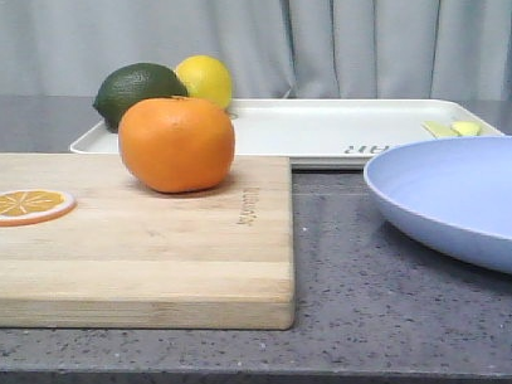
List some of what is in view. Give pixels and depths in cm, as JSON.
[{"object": "orange mandarin fruit", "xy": [165, 144], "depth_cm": 36.7}, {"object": "yellow lemon", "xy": [203, 77], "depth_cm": 64.4}, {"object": "green lime", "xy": [127, 84], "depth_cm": 58.8}, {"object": "grey curtain", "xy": [276, 34], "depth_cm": 79.4}]
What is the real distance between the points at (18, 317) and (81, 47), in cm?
66.0
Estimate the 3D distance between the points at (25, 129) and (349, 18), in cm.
46.3
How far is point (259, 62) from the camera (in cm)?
84.8
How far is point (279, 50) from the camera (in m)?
0.80
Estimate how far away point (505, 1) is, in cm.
80.6
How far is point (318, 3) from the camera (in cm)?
78.2
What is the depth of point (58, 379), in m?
0.25
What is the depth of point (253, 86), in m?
0.85
